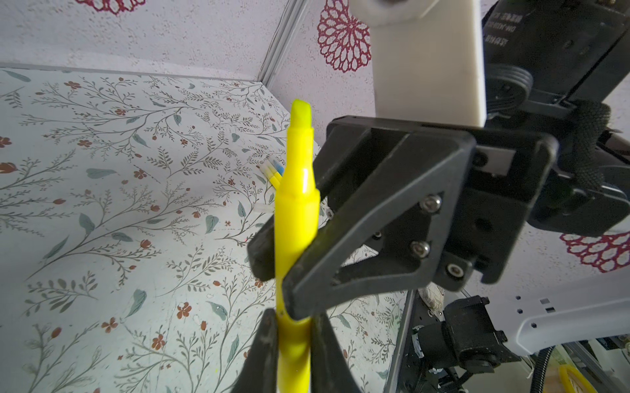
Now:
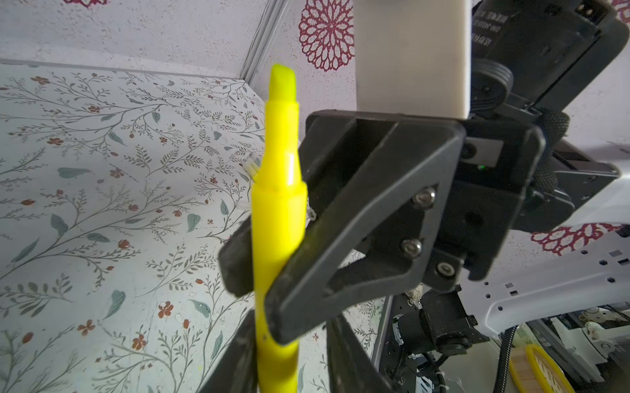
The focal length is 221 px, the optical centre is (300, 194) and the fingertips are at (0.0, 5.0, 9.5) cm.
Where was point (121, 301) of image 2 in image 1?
[142, 300]
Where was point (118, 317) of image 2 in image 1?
[139, 316]
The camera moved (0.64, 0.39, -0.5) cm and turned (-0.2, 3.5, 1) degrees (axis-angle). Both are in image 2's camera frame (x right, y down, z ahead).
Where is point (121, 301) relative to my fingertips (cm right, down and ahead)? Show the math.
Same point in image 1: (142, 300)
Lens distortion: small
Without the rotation = (142, 300) rotated by (0.2, -3.5, -1) degrees = (123, 307)
Parallax in y = 307 - 301 = 6 px, too small to triangulate
Estimated depth: about 23.9 cm
Right of the camera: about -19.3 cm
Down from the camera: about 11.0 cm
Offset = (right, down, depth) - fingertips = (-19.3, 11.0, 23.9) - (0.0, 5.0, 9.5) = (-19.3, 6.0, 14.4) cm
Would the fingertips close on that exact spot? no
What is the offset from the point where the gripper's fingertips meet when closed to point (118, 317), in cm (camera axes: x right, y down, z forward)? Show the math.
Same point in image 1: (139, 316)
Lens distortion: small
Without the rotation = (139, 316) rotated by (0.2, -3.5, -1) degrees = (120, 324)
Parallax in y = 324 - 317 = 7 px, too small to triangulate
Estimated depth: about 23.1 cm
Right of the camera: about -18.9 cm
Down from the camera: about 12.1 cm
Offset = (right, down, depth) - fingertips = (-18.9, 12.1, 23.1) - (0.0, 5.0, 9.5) = (-18.9, 7.1, 13.6) cm
Would the fingertips close on that exact spot? no
